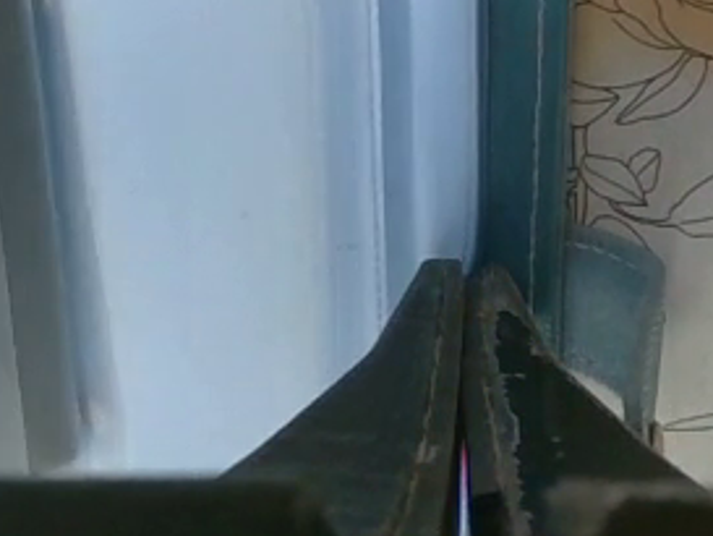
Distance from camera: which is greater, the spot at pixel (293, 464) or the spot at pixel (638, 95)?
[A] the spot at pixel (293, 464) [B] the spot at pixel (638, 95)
B
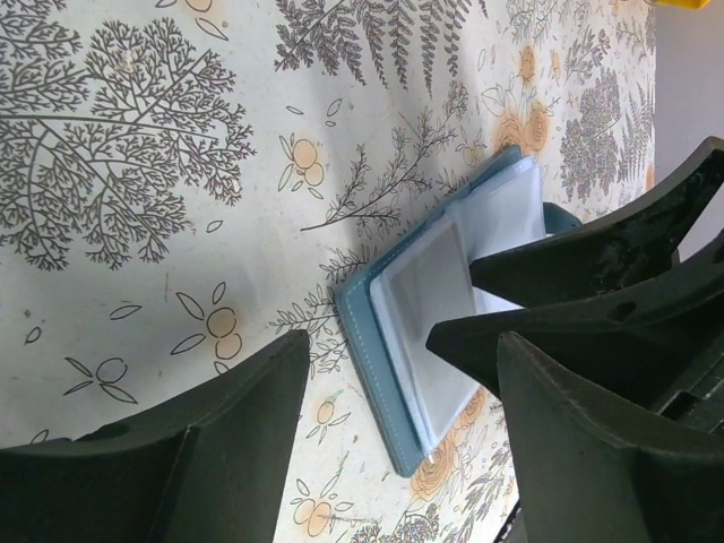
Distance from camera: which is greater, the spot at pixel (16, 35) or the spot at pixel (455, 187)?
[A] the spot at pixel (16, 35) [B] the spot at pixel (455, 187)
B
